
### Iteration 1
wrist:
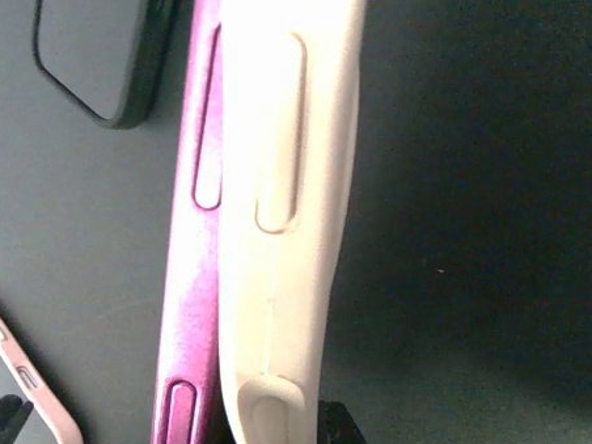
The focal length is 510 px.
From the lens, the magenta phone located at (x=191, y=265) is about 0.064 m away.

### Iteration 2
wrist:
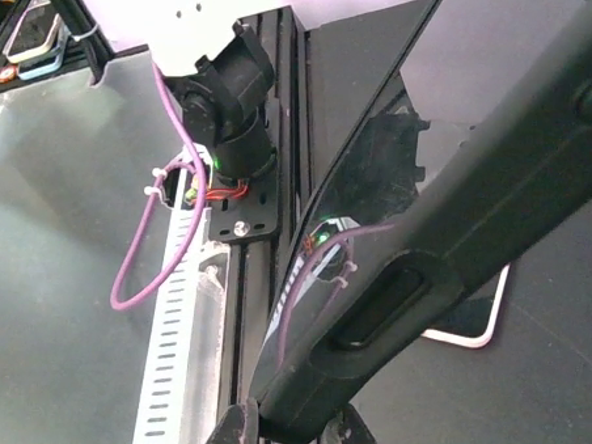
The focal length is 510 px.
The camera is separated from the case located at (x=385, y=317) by 0.067 m.
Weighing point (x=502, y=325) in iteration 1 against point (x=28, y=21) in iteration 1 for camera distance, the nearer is point (x=502, y=325) in iteration 1.
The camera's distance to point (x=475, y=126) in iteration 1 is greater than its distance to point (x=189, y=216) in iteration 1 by 0.048 m.

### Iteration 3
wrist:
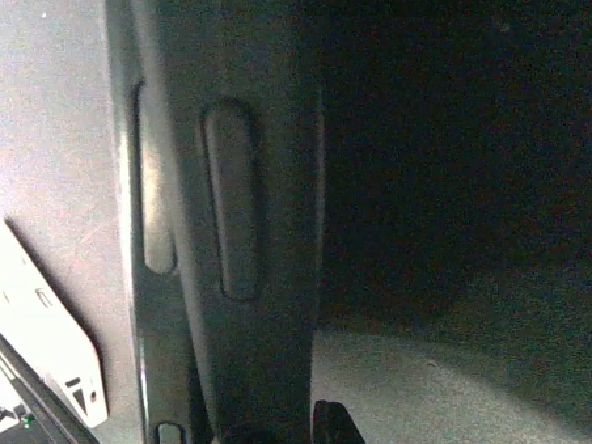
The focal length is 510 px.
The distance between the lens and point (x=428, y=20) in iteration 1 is 0.116 m.
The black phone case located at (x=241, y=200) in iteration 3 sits 0.050 m from the camera.
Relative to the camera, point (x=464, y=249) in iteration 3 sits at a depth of 0.090 m.
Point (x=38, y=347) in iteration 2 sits 0.480 m from the camera.
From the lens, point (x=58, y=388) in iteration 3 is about 0.415 m away.
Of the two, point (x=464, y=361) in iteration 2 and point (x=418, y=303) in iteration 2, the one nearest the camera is point (x=418, y=303) in iteration 2.
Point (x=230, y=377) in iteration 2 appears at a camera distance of 0.409 m.
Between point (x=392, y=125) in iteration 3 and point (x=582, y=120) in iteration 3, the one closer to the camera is point (x=582, y=120) in iteration 3.
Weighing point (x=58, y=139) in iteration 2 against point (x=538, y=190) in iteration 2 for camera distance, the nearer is point (x=538, y=190) in iteration 2.
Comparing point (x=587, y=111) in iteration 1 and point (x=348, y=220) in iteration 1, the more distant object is point (x=348, y=220) in iteration 1.
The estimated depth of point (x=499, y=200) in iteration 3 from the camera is 0.083 m.
